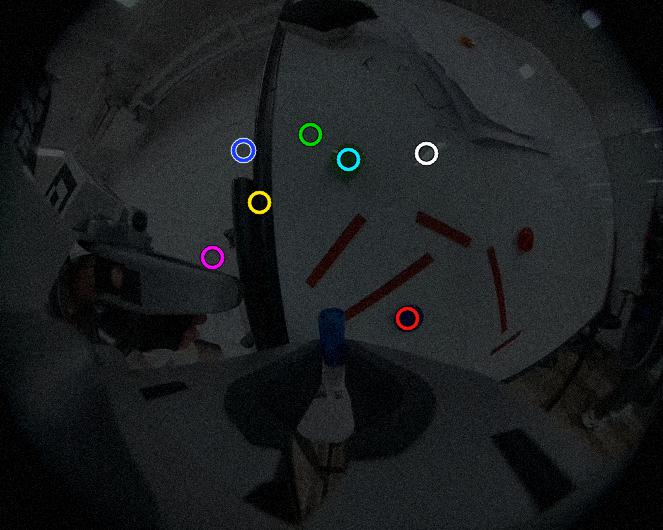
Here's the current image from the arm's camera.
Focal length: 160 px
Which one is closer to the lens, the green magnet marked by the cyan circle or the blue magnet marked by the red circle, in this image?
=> The green magnet
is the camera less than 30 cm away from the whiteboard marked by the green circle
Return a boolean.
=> True
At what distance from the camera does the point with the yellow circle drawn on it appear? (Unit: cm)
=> 13.5 cm
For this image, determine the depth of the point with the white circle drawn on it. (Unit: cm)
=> 11.5 cm
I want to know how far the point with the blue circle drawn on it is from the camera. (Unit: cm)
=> 98.2 cm
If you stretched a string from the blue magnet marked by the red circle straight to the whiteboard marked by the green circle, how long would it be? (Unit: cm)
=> 19.9 cm
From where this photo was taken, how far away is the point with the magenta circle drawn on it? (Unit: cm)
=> 90.5 cm
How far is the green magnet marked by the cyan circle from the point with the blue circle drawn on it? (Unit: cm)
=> 139.2 cm
